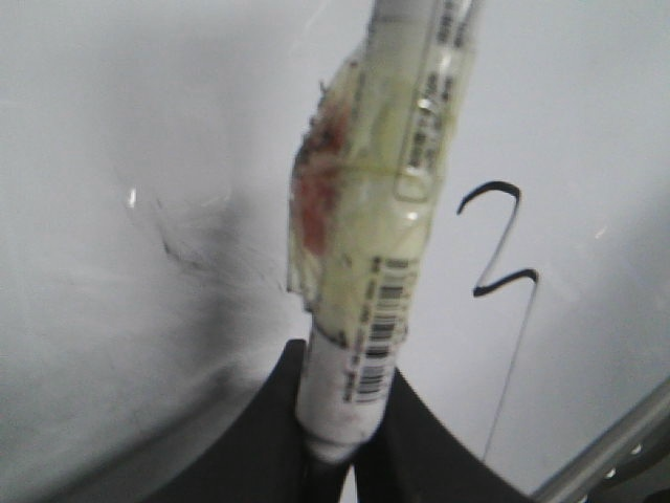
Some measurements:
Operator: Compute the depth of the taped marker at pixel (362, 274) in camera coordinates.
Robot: Approximately 2.7 in.
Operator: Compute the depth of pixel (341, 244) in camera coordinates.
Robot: Approximately 2.7 in.
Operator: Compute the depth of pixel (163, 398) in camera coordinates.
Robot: Approximately 5.1 in.
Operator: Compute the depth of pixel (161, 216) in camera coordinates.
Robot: Approximately 4.8 in.
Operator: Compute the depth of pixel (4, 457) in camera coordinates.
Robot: Approximately 4.4 in.
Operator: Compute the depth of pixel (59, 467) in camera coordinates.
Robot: Approximately 4.7 in.
